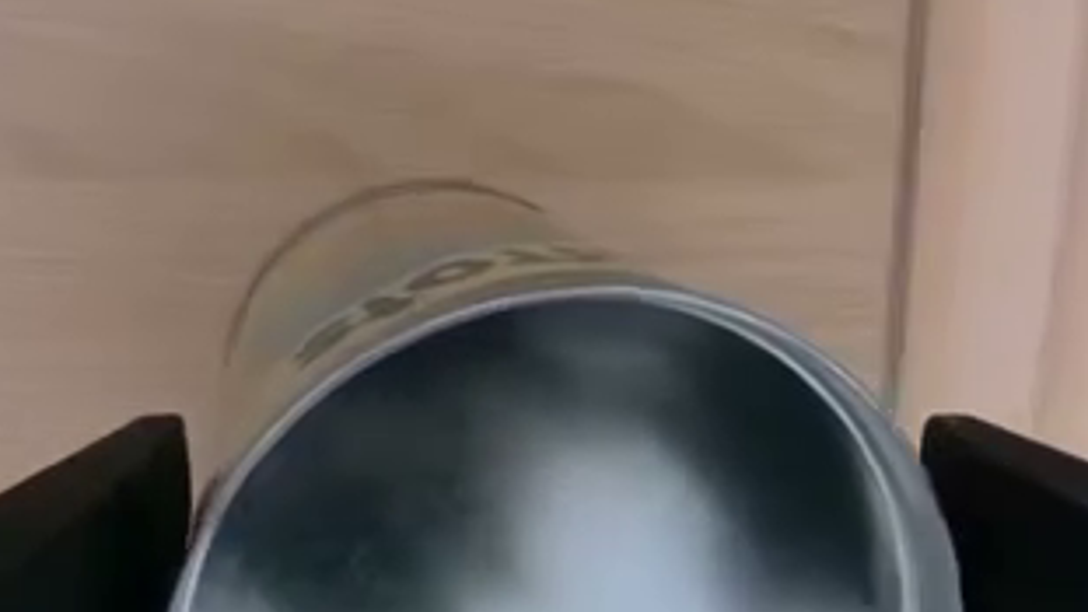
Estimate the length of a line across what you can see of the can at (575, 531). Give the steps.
Real size ≈ 6.4 cm
Opposite edges: (194, 531), (946, 531)
Apparent size = 946 - 194 = 752 px
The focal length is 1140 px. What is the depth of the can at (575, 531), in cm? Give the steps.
Depth = focal length · real size / apparent size = 1140 · 6.4 / 752 = 9.7 cm
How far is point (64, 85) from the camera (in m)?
0.176
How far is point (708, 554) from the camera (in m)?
0.098
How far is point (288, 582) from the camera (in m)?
0.094
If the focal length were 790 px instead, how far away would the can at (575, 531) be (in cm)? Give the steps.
Depth = focal length · real size / apparent size = 790 · 6.4 / 752 = 6.7 cm
